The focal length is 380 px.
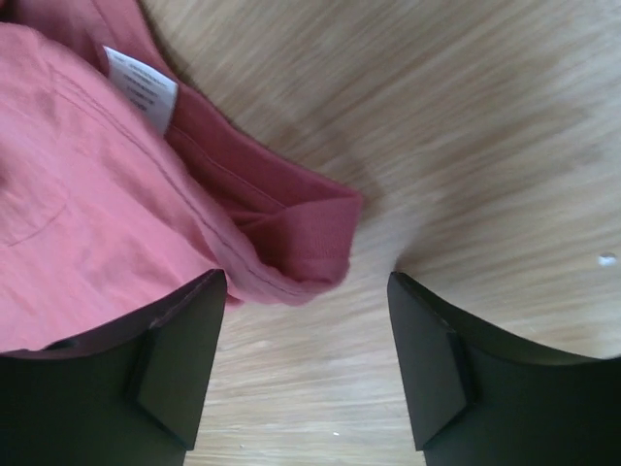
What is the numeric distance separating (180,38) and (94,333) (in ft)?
0.34

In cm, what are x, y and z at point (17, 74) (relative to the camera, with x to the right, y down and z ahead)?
(-11.7, -6.3, 15.0)

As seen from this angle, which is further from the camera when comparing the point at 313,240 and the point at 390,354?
the point at 390,354

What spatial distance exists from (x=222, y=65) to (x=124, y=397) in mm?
108

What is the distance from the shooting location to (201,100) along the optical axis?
13.9 cm

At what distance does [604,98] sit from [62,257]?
0.861ft

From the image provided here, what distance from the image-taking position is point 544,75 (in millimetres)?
96

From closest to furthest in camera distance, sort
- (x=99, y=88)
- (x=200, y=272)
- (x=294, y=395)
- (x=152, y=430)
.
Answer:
(x=152, y=430), (x=99, y=88), (x=200, y=272), (x=294, y=395)

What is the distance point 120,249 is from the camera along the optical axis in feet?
0.65

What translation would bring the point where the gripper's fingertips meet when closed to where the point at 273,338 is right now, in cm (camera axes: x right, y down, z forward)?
(-1.9, 4.0, 5.9)

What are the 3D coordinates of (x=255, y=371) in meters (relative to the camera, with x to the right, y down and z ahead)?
(-0.035, 0.086, 0.236)

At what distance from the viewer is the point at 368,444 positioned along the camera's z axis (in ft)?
0.75

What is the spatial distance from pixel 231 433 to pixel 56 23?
29.3 centimetres

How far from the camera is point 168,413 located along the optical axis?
0.297 ft

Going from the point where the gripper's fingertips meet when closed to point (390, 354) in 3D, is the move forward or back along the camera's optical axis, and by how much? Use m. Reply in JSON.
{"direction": "forward", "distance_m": 0.028}

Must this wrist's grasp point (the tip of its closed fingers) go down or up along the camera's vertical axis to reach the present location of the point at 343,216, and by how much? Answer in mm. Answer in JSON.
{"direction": "up", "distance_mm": 24}

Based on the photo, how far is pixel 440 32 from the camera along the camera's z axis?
0.10 meters

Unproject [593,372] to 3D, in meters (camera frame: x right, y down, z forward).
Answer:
(0.033, 0.016, 0.044)

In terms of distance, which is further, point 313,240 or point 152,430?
point 313,240

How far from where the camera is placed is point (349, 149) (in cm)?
13.0

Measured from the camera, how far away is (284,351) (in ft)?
0.69

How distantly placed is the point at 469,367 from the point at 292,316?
12.6cm

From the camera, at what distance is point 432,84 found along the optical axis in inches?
4.27

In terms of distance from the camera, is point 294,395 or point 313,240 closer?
point 313,240

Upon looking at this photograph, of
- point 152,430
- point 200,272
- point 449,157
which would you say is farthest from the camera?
point 200,272

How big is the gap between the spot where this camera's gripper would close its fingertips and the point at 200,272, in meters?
0.05

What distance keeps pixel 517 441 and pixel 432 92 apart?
8.9cm
